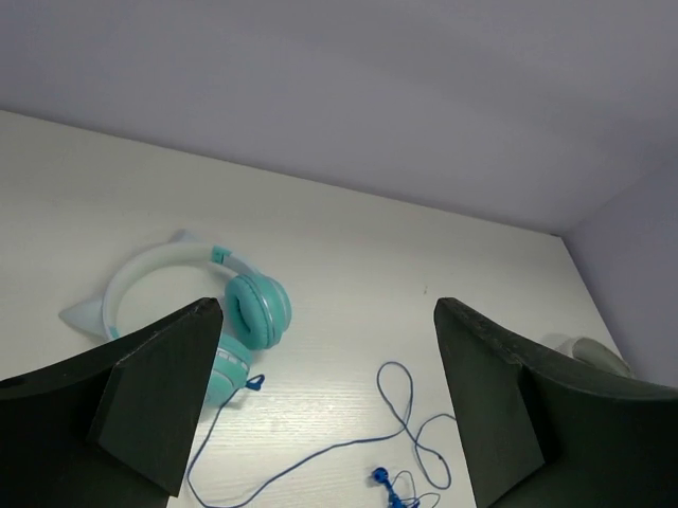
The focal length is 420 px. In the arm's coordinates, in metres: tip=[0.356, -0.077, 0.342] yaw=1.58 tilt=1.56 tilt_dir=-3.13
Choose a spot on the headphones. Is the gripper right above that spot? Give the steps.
Headphones: pixel (257, 306)
Going straight down, the gripper lands at: (186, 478)
Offset right in the picture ≈ 0.027 m
Offset up in the picture ≈ 0.153 m
Picture right, in the arm's axes = (cos(yaw), sin(yaw)) = (cos(1.58), sin(1.58)) = (-0.009, 1.000)
Picture up, in the arm's axes = (-sin(yaw), cos(yaw)) = (-1.000, -0.009)
Move = offset right · picture right + offset up · picture up = 0.027 · (-0.009, 1.000) + 0.153 · (-1.000, -0.009) = (-0.153, 0.026) m
Goal = tip + move = (0.356, -0.077) + (-0.153, 0.026) = (0.203, -0.051) m
Distance to move = √((-0.153)² + 0.026²) = 0.155 m
Lined up (within 0.02 m)? 0.155 ≥ 0.02, so no
